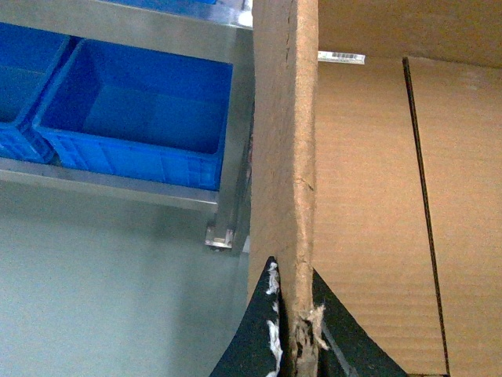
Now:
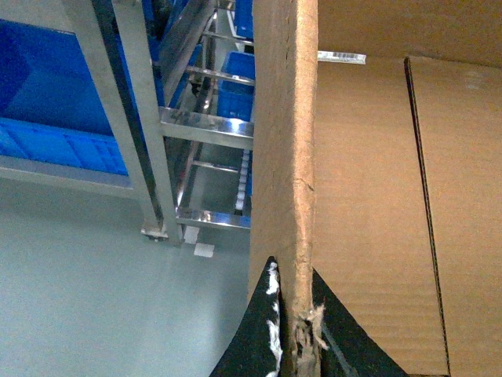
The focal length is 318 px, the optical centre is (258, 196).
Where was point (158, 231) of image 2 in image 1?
[222, 241]
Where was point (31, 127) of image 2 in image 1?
[128, 145]
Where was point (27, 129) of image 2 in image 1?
[123, 147]
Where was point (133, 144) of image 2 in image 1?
[240, 162]
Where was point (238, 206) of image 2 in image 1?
hidden
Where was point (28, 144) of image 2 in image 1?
[117, 160]
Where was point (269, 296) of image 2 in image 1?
on the gripper
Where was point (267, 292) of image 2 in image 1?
on the gripper
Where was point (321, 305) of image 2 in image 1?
on the gripper
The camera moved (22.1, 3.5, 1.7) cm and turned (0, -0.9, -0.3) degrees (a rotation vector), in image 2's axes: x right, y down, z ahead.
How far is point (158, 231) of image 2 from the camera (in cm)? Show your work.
Same point in image 1: (222, 241)
Lens distortion: small
Corrected for the turn = (222, 241) rotated by (0, 0.9, 0.3) degrees = (227, 241)
Shift in x = 227 - 158 = 69 px
Pixels from centre = 227 - 258 = -31 px
Depth = (focal length × move right - pixels from centre × move ahead) / shift = (318 × 22.1 - (-31) × 1.7) / 69 = (7027.8 - (-52.7)) / 69 = 7080.5 / 69 = 102.6 cm
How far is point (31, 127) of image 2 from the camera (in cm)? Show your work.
Same point in image 1: (128, 145)
Lens distortion: small
Corrected for the turn = (128, 145) rotated by (0, 0.9, 0.3) degrees = (134, 145)
Shift in x = 134 - 31 = 103 px
Pixels from centre = 134 - 258 = -124 px
Depth = (focal length × move right - pixels from centre × move ahead) / shift = (318 × 22.1 - (-124) × 1.7) / 103 = (7027.8 - (-210.8)) / 103 = 7238.6 / 103 = 70.3 cm
